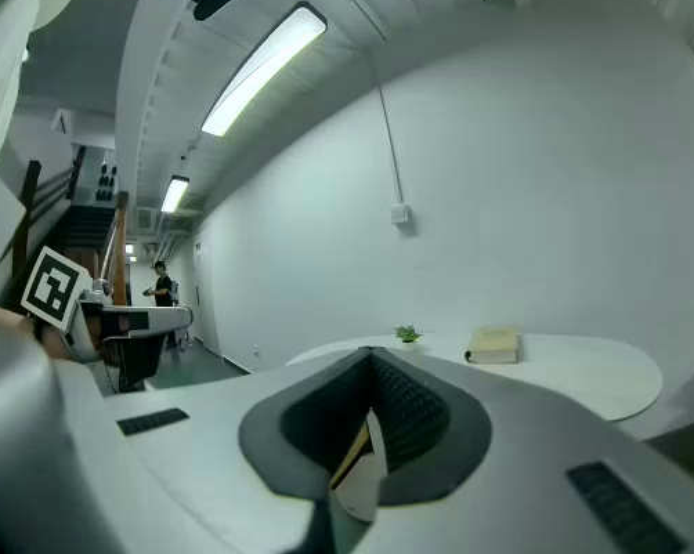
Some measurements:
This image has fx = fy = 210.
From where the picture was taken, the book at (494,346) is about 22in away.
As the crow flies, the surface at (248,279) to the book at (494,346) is 90in.
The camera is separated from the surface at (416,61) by 32in.
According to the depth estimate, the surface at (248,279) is 88in from the camera.
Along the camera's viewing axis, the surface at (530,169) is 23in out.
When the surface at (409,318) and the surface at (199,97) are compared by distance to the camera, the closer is the surface at (409,318).
